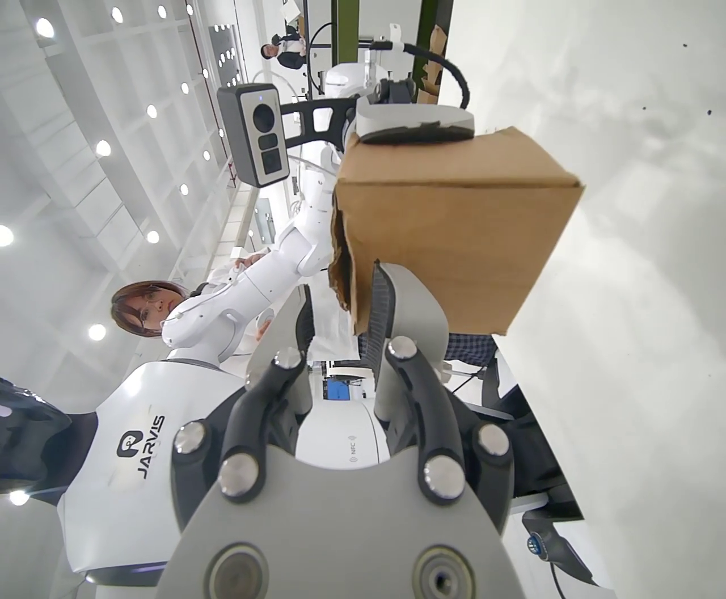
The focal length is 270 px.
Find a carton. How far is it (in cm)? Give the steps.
Location: (454, 227)
Edge pixels: (348, 243), (565, 226)
Span in the image = sqrt((565 - 348)^2 + (243 - 226)^2) = 218 px
Physical span ≈ 8.7 cm
Depth = focal length * physical span / span in the image = 270 * 8.7 / 218 = 10.8 cm
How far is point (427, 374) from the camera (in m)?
0.077
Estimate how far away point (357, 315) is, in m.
0.140
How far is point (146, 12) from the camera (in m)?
3.695
